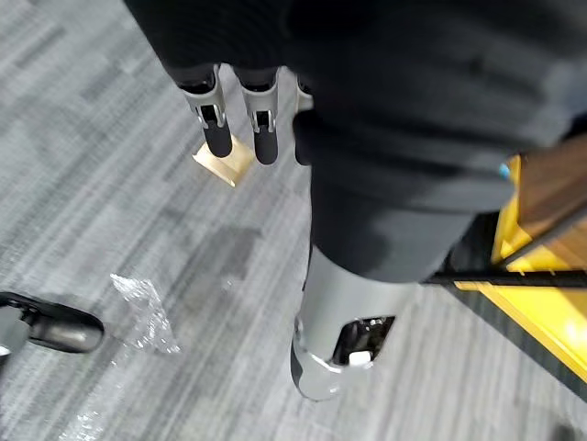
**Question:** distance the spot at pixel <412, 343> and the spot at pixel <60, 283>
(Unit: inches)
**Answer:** Close to 33.6 inches.

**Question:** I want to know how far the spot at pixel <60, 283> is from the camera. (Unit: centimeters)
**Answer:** 53.3 centimeters or so.

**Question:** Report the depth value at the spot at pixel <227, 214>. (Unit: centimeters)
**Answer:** 65.6 centimeters or so.

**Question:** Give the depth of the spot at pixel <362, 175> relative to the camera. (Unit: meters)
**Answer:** About 0.061 meters.

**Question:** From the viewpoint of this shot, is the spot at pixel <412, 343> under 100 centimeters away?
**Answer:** Yep

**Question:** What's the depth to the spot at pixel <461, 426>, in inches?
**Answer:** Looks like 31.7 inches.

